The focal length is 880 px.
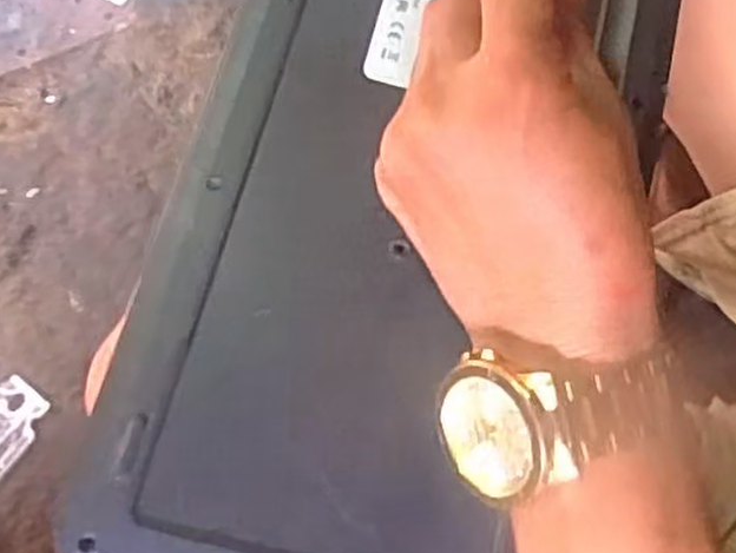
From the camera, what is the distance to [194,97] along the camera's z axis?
883 mm

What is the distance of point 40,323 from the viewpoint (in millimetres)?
815

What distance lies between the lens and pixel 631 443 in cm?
25.2

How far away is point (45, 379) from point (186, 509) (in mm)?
540

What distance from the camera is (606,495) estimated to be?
25.3 centimetres

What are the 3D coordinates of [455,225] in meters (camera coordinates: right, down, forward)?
(0.026, -0.016, 0.258)

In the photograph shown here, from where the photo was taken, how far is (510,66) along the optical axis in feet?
0.757

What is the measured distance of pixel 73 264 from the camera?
2.729 feet

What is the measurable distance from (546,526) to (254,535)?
94 millimetres

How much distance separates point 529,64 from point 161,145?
0.686 meters

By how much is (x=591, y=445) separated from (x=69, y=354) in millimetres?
636

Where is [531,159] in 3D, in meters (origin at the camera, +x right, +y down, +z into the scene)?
(0.045, -0.032, 0.235)

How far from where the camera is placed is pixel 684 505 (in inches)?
10.05

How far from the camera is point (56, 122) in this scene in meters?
0.887

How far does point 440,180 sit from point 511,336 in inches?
2.04

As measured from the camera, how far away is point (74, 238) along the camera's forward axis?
2.753 ft

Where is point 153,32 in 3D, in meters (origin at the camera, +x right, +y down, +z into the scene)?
(-0.220, -0.256, 0.906)
